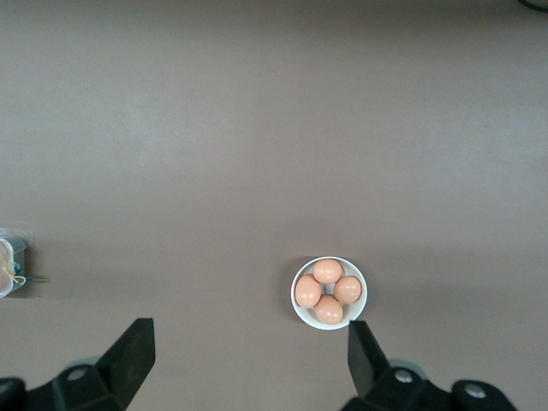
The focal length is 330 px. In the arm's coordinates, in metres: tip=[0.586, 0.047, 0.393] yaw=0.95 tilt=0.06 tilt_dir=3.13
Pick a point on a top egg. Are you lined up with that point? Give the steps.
Top egg: pixel (328, 270)
Going straight down, the gripper lands at: (275, 226)
Offset right in the image ≈ 0.082 m
Offset up in the image ≈ -0.063 m
Image right, in the arm's axes = (cos(yaw), sin(yaw)) = (cos(0.95), sin(0.95)) = (0.582, 0.813)
Image up, in the arm's axes = (-sin(yaw), cos(yaw)) = (-0.813, 0.582)
Move = offset right × image right + offset up × image up = 0.082 × (0.582, 0.813) + (-0.063) × (-0.813, 0.582) = (0.099, 0.030) m
Goal = tip + move = (0.586, 0.047) + (0.099, 0.030) = (0.685, 0.077) m
Length of the move = √(0.099² + 0.030²) = 0.103 m
Lined up (within 0.02 m)? 0.103 ≥ 0.02, so no
